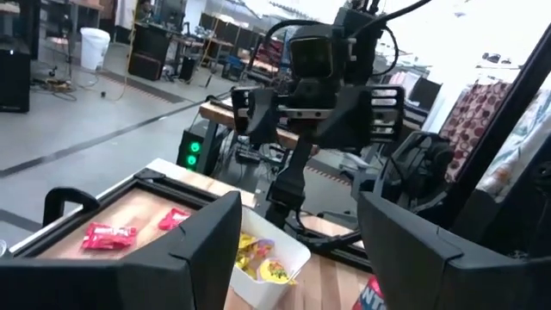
the white bin at pixel 96,38 maximum length (cm): 66
nearer item, the red packet at pixel 170,220 vs the white bin at pixel 96,38: red packet
